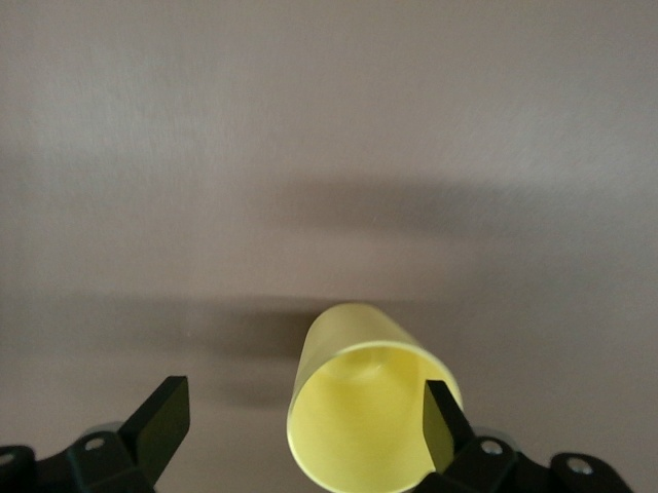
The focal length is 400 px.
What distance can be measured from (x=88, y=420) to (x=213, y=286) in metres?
0.117

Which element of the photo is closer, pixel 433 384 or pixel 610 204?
pixel 433 384

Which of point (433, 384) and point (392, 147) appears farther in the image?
point (392, 147)

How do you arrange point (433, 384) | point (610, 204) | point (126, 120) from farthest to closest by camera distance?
point (610, 204), point (126, 120), point (433, 384)

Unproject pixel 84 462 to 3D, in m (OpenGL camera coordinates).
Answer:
(-0.060, -0.052, -0.096)

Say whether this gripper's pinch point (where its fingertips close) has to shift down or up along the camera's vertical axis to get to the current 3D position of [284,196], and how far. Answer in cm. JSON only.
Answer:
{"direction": "up", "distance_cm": 9.3}

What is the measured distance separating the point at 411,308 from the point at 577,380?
0.425 ft

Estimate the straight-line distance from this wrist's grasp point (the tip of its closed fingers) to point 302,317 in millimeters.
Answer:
81

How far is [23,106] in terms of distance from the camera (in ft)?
0.681

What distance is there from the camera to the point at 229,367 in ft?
0.803

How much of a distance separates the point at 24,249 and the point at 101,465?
7.11 inches

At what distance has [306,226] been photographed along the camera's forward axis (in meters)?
0.232

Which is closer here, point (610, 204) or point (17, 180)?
point (17, 180)

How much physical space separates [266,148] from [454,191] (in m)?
0.112

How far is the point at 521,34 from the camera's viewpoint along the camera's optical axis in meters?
0.222

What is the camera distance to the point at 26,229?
0.720ft

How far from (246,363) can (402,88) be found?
18.6cm

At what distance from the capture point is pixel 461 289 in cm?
24.8

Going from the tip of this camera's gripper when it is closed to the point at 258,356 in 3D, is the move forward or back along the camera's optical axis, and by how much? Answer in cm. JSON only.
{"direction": "forward", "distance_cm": 8.1}

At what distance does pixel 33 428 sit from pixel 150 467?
18.5 centimetres

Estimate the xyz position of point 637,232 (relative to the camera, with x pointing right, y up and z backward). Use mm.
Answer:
(195, 12, -252)

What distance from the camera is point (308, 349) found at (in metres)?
0.202

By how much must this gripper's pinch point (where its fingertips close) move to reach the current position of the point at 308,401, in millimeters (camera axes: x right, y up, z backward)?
(-2, -20, -52)

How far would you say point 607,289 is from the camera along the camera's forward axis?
25.7 cm

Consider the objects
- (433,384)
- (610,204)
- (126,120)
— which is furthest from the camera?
(610,204)

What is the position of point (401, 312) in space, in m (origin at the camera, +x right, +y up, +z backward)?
(0.043, -0.038, -0.247)

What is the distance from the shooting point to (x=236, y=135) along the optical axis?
0.219m
